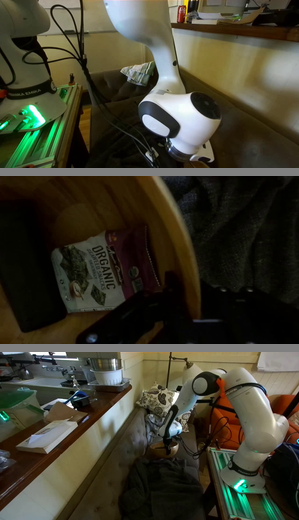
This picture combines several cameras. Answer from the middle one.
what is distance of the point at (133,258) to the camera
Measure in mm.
178 mm
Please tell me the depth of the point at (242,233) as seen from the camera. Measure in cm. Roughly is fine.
26 cm
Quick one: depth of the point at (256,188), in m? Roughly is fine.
0.24 m
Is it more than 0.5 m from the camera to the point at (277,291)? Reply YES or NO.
NO
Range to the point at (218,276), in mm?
269 mm
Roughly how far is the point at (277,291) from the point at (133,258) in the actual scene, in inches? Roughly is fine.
11 in
